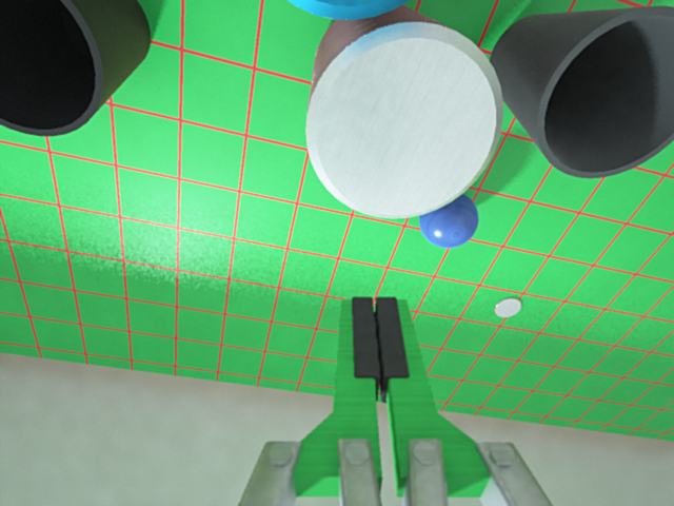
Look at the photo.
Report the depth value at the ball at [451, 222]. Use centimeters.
The camera is 25.3 centimeters from the ball at [451, 222].
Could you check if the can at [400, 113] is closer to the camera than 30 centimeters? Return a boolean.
True
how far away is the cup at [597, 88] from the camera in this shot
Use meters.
Close to 0.207 meters.
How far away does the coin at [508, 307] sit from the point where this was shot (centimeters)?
Around 34.8 centimeters.
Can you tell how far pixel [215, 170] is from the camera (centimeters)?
Pixel [215, 170] sits about 26.9 centimeters away.
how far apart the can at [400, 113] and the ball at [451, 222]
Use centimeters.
Just about 12.7 centimeters.
